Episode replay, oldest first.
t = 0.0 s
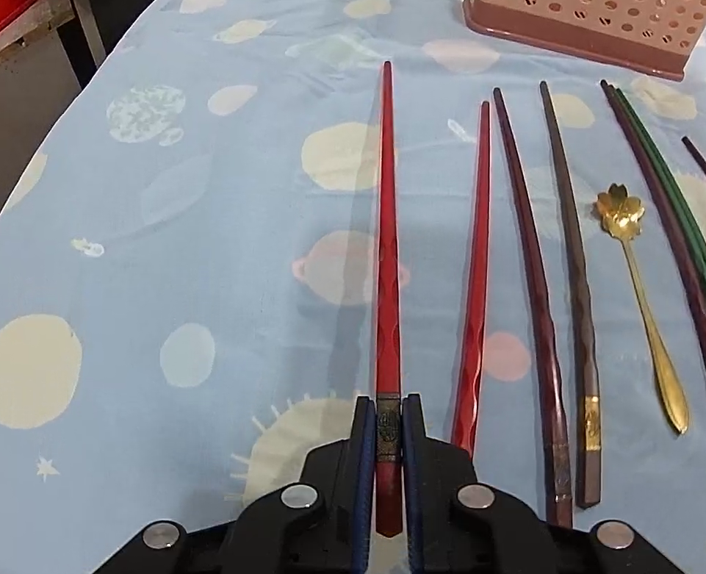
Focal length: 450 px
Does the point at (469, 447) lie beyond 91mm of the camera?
Yes
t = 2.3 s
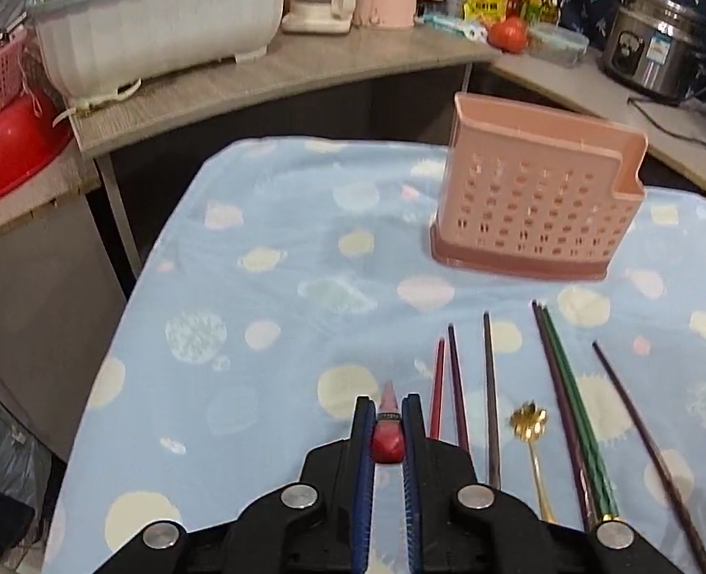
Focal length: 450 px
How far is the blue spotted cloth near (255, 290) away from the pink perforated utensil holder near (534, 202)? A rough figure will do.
250mm
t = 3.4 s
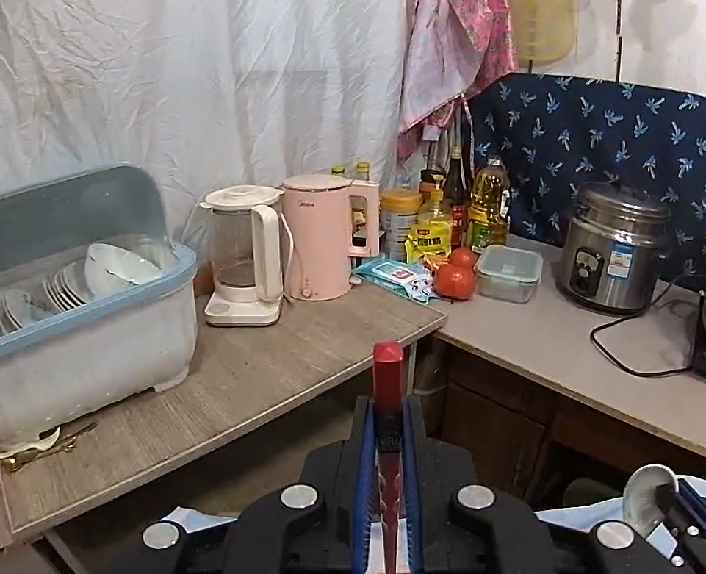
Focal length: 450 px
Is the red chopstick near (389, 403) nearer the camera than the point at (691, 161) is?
Yes
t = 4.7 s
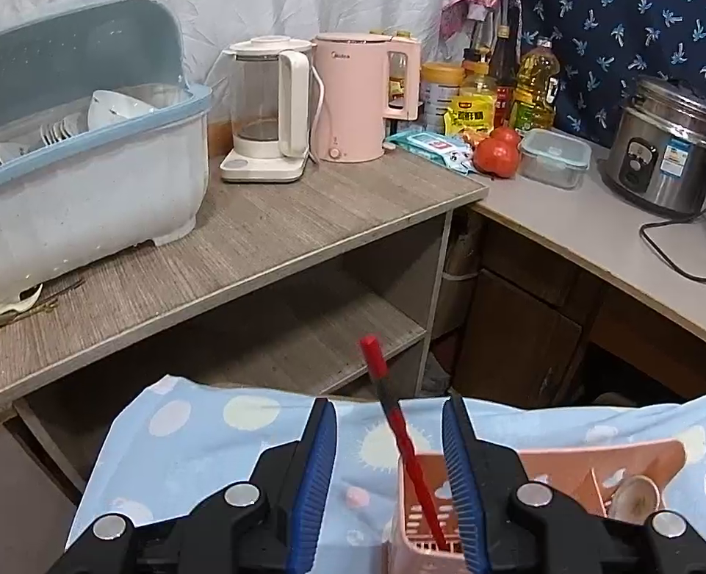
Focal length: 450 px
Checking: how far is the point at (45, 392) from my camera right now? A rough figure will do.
479mm
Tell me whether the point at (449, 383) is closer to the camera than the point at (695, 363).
No
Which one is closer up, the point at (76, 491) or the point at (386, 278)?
The point at (76, 491)
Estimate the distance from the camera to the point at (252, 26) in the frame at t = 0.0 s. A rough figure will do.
280mm
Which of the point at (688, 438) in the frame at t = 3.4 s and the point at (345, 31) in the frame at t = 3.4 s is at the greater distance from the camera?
The point at (345, 31) in the frame at t = 3.4 s
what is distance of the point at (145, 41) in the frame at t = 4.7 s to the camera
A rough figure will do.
519mm
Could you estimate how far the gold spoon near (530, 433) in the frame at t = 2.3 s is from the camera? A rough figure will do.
295mm
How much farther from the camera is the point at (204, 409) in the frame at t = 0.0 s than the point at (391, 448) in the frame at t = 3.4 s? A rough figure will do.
29mm
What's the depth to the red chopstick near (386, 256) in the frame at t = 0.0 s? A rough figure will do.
171mm
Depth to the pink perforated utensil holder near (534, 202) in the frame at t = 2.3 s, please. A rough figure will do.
352mm
